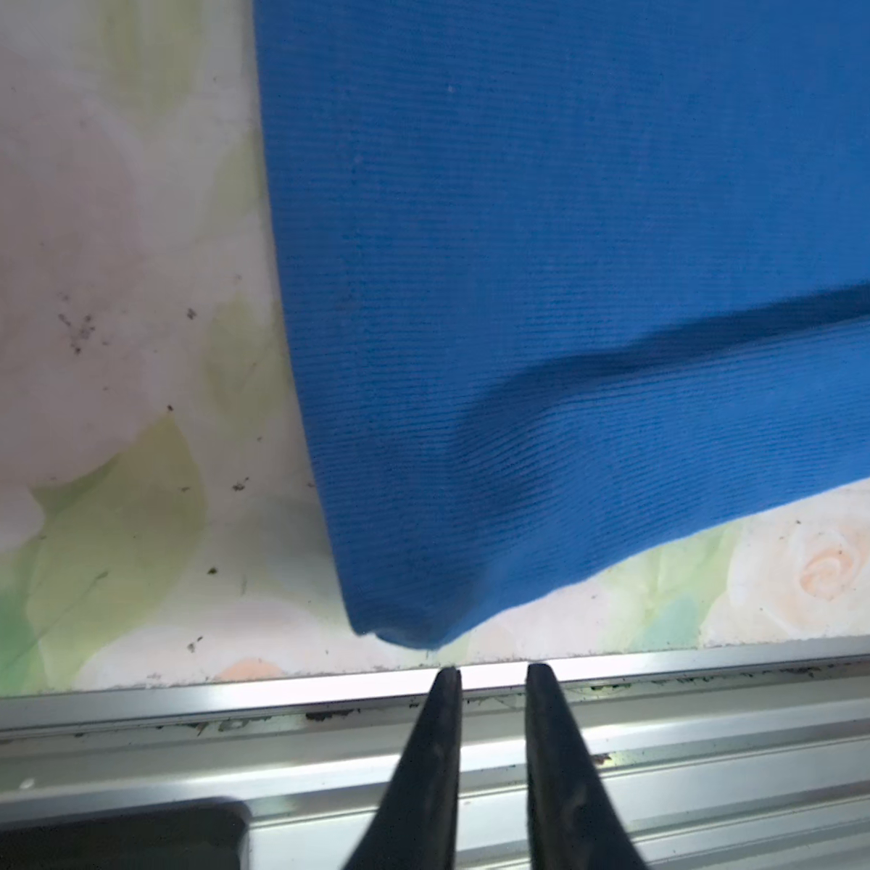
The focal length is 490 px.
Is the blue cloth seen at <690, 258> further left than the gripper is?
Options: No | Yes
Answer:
No
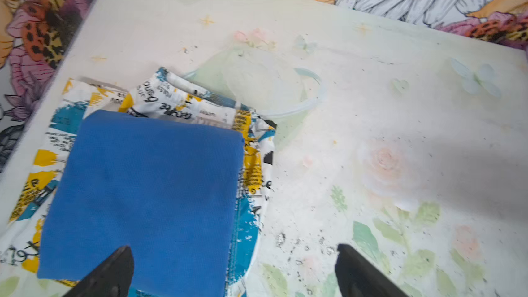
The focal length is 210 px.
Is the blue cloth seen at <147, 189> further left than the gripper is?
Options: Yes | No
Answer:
Yes
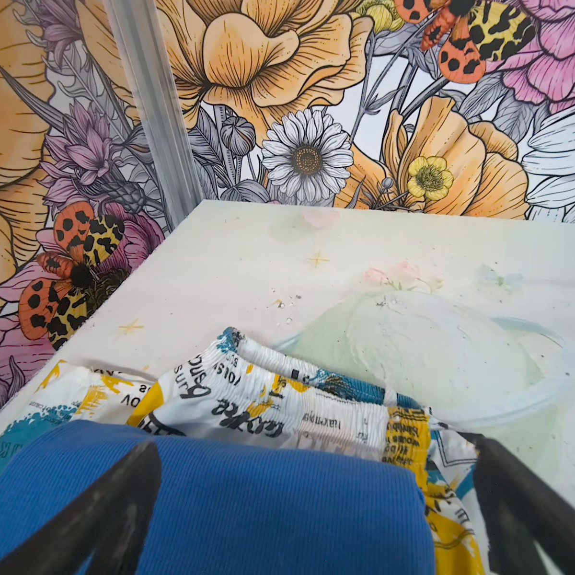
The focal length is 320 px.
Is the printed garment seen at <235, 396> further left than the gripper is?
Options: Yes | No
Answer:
Yes
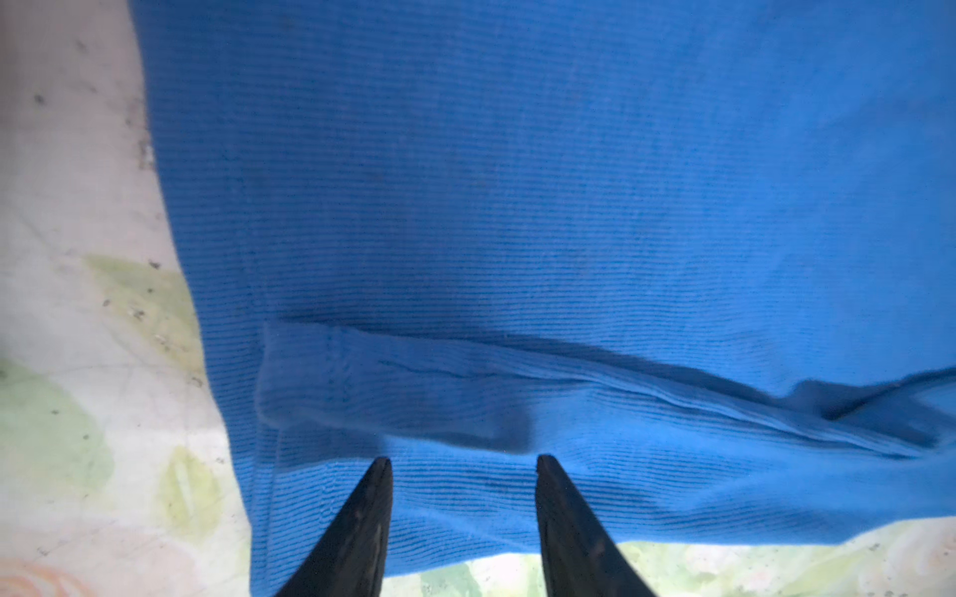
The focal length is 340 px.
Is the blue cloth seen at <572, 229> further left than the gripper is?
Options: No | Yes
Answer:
No
